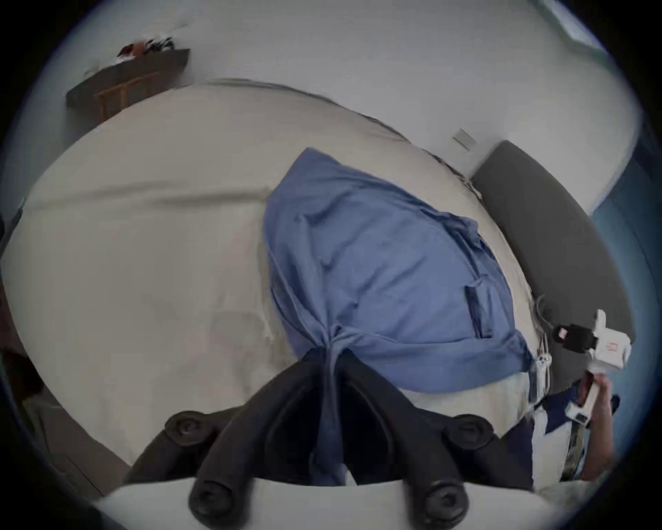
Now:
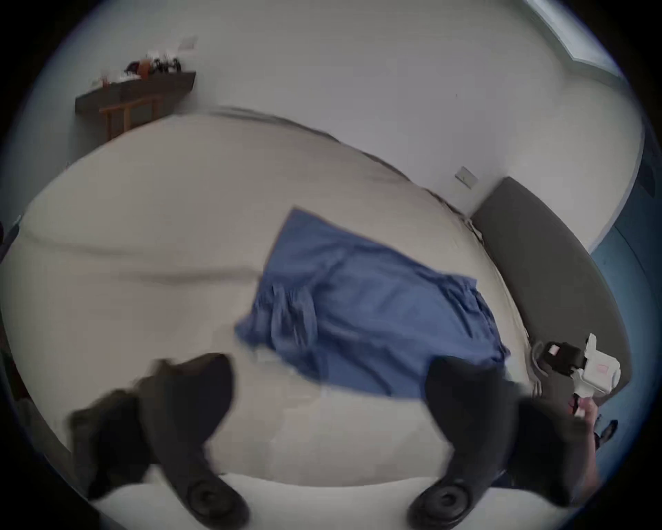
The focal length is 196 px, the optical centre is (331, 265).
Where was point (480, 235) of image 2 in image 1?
[480, 195]
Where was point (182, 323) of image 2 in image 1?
[207, 231]
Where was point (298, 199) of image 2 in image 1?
[310, 143]
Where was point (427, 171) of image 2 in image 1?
[426, 133]
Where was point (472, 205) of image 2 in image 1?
[471, 167]
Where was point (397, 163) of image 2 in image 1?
[396, 124]
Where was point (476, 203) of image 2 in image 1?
[475, 164]
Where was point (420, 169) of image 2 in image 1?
[419, 131]
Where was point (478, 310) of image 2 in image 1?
[481, 249]
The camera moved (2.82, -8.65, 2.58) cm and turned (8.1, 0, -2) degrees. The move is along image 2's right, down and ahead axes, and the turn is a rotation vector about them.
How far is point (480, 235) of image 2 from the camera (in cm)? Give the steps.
Same point in image 1: (480, 195)
Lens distortion: too large to triangulate
Estimated depth ≈ 106.4 cm
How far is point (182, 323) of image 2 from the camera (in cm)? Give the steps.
Same point in image 1: (207, 231)
Lens distortion: too large to triangulate
Estimated depth ≈ 18.4 cm
